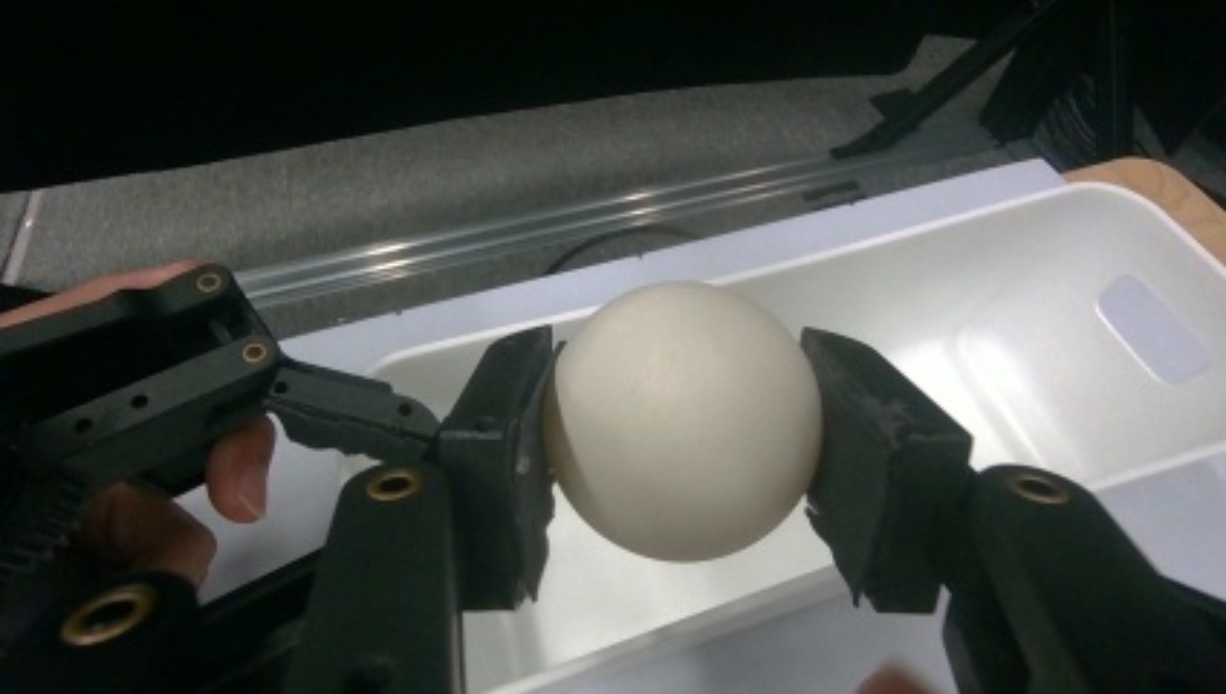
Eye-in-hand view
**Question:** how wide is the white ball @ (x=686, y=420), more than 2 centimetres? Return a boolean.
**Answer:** True

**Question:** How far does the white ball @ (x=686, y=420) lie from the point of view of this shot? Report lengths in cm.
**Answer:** 7.9 centimetres.

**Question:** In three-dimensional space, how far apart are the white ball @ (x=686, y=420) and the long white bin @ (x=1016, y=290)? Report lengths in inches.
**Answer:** 9.8 inches.

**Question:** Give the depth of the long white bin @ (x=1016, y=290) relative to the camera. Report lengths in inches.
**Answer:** 10.4 inches.

